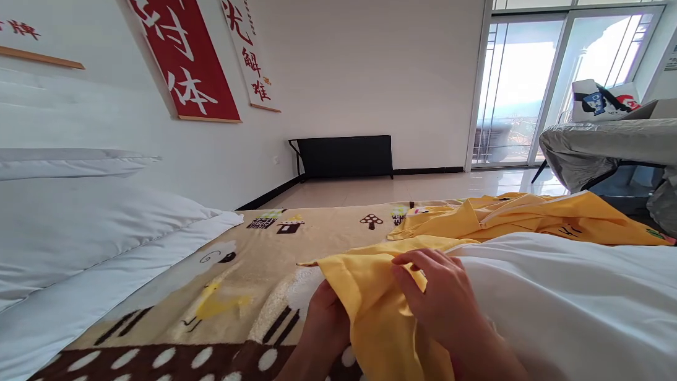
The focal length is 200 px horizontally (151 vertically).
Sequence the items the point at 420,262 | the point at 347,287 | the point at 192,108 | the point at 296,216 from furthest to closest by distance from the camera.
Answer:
the point at 192,108
the point at 296,216
the point at 347,287
the point at 420,262

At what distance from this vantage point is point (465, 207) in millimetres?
556

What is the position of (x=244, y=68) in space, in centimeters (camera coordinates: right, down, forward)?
(-70.9, -126.0, 172.6)

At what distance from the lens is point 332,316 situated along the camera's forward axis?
24.0cm

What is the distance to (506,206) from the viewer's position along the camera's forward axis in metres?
0.51

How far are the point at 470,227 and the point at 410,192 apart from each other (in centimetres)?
143.7

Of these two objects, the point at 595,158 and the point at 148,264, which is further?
the point at 595,158

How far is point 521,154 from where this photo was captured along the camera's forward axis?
4.09 meters

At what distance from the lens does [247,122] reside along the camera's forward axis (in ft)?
5.83

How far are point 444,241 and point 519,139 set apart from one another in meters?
5.28

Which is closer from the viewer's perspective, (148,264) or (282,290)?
(282,290)

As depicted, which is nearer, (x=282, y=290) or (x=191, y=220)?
(x=282, y=290)

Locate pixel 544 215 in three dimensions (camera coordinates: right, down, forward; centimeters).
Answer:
(58.5, 9.8, 45.9)

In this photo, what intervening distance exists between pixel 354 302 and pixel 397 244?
0.781 ft

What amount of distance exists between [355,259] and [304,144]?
93.51 inches

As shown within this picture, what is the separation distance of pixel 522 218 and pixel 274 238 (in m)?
0.78

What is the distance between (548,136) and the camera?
1063mm

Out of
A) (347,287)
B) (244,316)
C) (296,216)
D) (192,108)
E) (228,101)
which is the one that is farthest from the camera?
(228,101)

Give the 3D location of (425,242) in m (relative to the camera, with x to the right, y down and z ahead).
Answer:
(0.190, 0.151, 0.409)

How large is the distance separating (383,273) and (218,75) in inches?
73.85

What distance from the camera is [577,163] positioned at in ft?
3.56

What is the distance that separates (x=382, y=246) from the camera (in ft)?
1.42

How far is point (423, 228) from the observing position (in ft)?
1.92
